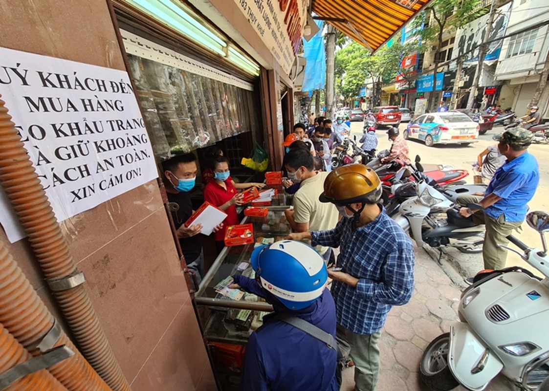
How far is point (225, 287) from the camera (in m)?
1.922
